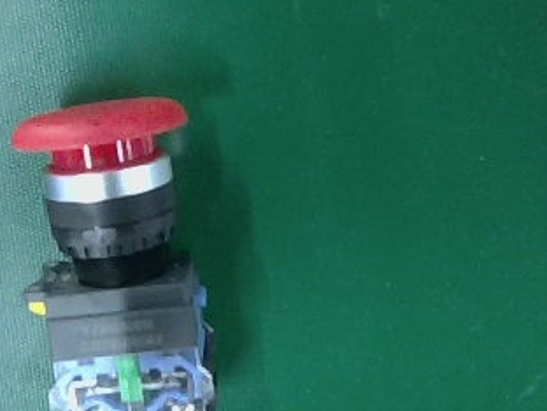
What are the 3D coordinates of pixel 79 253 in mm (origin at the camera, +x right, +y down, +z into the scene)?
(-43, 11, 177)

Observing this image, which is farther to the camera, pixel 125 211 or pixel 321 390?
pixel 321 390

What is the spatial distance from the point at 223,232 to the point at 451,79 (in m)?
0.066

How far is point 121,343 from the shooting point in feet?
0.585

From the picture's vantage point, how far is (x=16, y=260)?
0.658 feet

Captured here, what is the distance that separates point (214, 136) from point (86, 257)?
0.146ft

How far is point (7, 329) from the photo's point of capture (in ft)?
0.665

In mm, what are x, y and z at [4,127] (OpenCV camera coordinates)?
(-66, -19, 196)

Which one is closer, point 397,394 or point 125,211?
point 125,211

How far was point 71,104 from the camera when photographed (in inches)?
7.71

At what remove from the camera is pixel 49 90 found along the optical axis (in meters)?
0.195

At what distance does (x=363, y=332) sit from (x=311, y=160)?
4.5 centimetres

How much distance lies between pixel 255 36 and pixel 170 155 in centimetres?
3.5

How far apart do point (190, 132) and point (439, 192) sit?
62 millimetres

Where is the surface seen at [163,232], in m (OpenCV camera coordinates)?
(-0.025, 0.006, 0.183)

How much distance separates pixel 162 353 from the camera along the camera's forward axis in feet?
0.588

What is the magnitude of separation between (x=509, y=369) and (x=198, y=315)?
8.0cm

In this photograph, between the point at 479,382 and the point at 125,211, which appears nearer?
the point at 125,211

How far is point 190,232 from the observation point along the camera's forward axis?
201mm

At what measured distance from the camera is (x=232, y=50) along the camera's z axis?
195 millimetres

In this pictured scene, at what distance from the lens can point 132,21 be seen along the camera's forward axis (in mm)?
193
